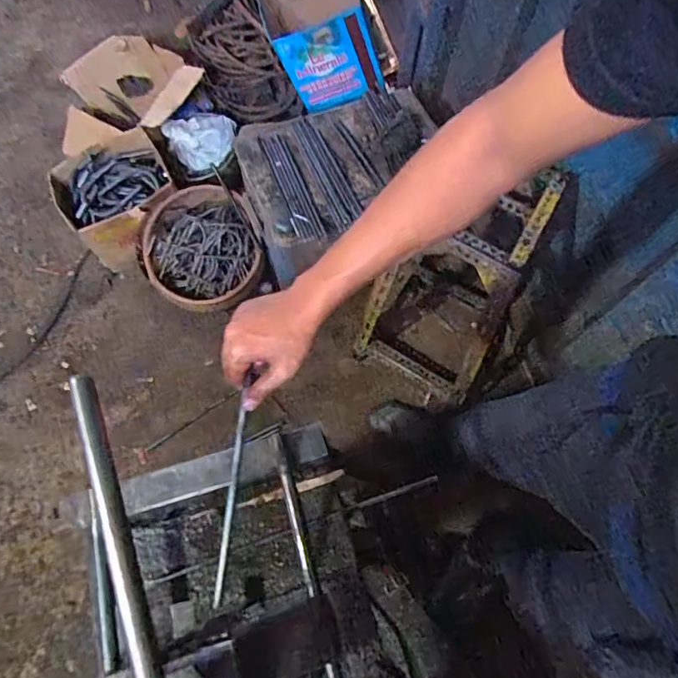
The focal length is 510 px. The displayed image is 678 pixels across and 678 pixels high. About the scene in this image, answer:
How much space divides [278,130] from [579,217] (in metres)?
0.743

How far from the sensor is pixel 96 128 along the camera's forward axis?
1570 millimetres

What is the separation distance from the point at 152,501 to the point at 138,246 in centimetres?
99.6

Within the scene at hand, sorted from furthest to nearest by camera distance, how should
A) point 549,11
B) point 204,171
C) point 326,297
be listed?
point 204,171
point 549,11
point 326,297

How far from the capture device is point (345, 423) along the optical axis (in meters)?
1.317

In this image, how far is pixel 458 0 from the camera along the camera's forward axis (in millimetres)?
1279

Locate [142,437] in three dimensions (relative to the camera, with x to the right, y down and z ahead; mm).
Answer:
(-503, 251, 1320)

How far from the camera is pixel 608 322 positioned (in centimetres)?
102.2

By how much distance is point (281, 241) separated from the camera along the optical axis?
1156mm

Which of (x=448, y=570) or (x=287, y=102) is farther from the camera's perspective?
(x=287, y=102)

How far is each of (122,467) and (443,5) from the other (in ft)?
4.728

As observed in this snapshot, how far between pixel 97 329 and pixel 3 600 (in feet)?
2.193

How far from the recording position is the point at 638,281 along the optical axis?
2.996 feet

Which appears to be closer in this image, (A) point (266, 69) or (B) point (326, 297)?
(B) point (326, 297)

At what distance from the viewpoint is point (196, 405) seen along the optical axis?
1335mm

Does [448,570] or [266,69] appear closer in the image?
[448,570]

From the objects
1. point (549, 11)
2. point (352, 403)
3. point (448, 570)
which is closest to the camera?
point (549, 11)

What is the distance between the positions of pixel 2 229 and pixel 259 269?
0.873 metres

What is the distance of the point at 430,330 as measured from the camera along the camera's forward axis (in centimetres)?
146.1

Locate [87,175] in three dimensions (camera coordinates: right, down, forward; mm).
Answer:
(-673, -439, 1351)

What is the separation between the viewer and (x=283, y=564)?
60.8cm

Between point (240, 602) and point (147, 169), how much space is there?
122.6 centimetres

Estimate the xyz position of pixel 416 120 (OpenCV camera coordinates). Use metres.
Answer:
(0.193, -0.549, 1.255)
